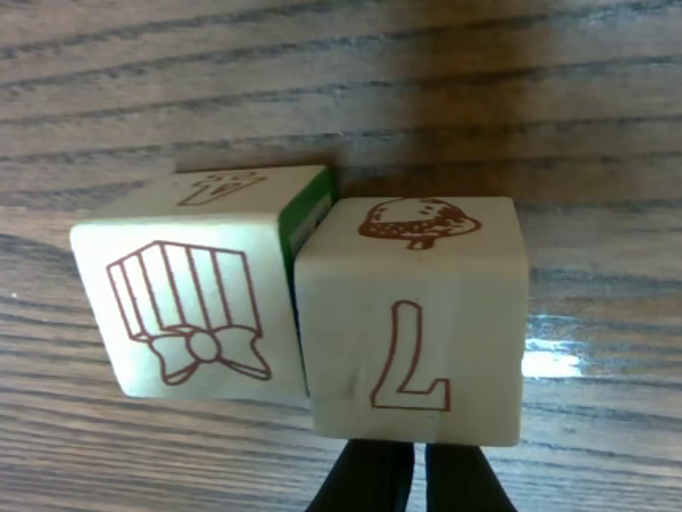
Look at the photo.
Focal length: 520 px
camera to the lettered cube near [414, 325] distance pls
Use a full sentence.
Along the camera's viewing axis, the lettered cube near [414, 325] is 6.6 cm out.
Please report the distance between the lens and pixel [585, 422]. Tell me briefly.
The image puts pixel [585, 422] at a depth of 10.2 cm.
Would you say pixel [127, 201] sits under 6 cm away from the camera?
no
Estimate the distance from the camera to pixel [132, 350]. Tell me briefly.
The camera is separated from pixel [132, 350] by 7.9 cm.
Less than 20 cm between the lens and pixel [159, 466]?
yes
